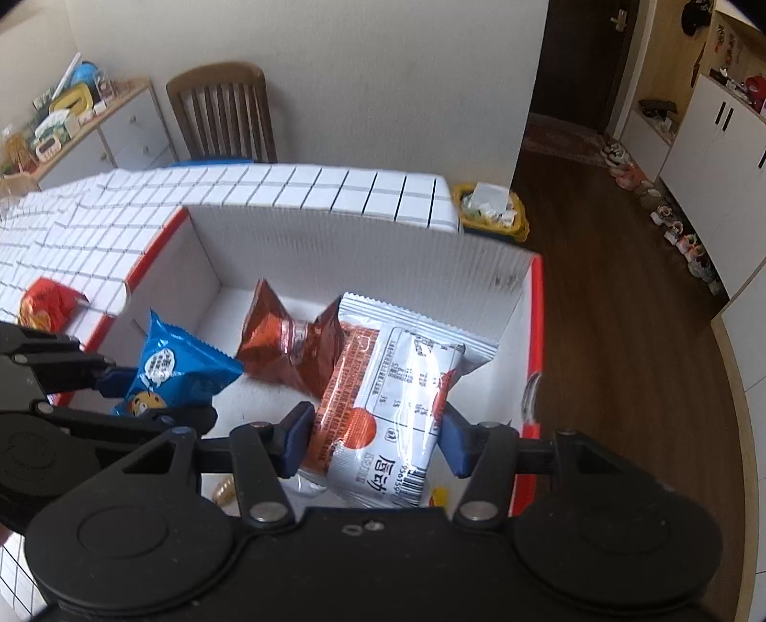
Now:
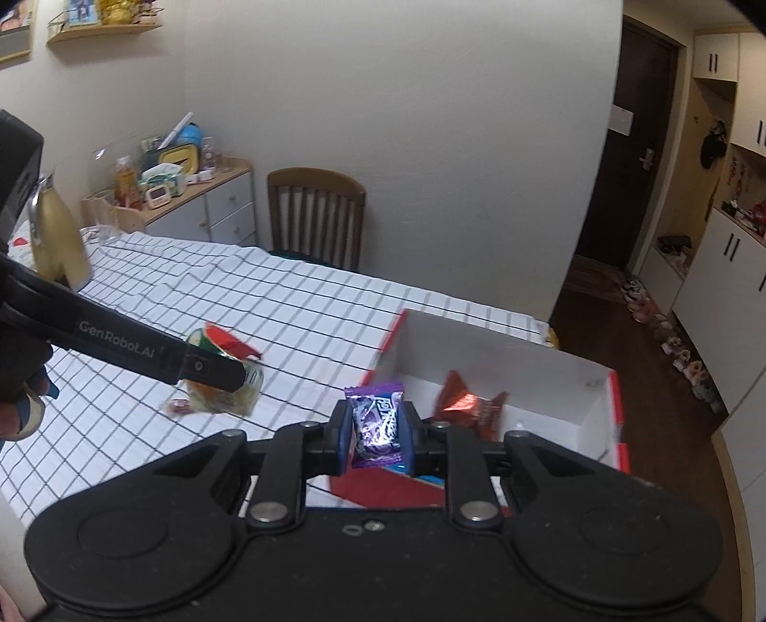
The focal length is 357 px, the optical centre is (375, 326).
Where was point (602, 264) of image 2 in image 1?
[578, 127]
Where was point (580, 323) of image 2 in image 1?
[555, 188]
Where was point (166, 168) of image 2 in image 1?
[55, 117]
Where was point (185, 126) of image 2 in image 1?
[76, 67]
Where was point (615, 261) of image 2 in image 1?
[592, 124]
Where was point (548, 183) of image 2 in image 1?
[486, 29]
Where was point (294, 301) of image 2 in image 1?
[139, 220]
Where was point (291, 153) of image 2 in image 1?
[185, 56]
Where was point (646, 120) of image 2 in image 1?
out of view
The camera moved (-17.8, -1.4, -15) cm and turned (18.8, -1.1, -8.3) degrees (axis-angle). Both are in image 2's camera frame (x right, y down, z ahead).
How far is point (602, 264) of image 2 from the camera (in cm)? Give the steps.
In image 1: (578, 127)
Lens distortion: too large to triangulate
Depth ≈ 259.3 cm
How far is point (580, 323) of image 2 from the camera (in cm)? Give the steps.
In image 1: (555, 188)
Lens distortion: too large to triangulate
Depth ≈ 194.8 cm
